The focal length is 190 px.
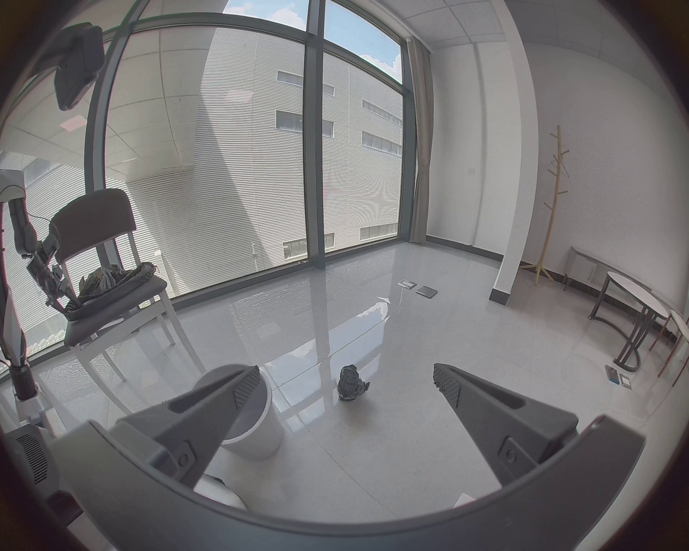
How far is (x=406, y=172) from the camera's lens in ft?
6.699

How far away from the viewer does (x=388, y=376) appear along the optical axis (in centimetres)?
63.8

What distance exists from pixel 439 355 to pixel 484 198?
6.535ft

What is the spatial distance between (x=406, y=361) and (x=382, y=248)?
1.510m

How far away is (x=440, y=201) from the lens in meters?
2.117

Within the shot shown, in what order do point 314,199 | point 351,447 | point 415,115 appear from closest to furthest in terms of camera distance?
1. point 351,447
2. point 314,199
3. point 415,115

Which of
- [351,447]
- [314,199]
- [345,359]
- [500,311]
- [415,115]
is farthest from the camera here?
[415,115]

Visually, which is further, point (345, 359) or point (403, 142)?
point (403, 142)

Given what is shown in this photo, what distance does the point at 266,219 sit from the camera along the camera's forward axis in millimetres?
1261

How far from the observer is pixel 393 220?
89.97 inches

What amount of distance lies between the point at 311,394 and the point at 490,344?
33.12 inches

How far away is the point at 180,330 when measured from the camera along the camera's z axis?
1.561ft

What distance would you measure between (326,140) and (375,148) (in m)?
0.645

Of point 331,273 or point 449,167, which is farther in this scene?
point 449,167

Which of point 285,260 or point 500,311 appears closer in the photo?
point 500,311

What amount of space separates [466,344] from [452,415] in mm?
384

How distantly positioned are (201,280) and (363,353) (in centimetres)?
114.0

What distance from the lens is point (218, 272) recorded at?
1138mm

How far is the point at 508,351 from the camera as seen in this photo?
669 millimetres

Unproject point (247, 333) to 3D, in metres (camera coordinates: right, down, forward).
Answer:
(-0.477, 0.276, 0.820)

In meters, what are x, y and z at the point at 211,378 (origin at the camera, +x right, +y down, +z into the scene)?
(-0.338, 0.256, 0.368)

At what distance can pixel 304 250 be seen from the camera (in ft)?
5.194

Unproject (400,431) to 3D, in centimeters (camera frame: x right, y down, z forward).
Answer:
(16.8, 46.7, 44.5)
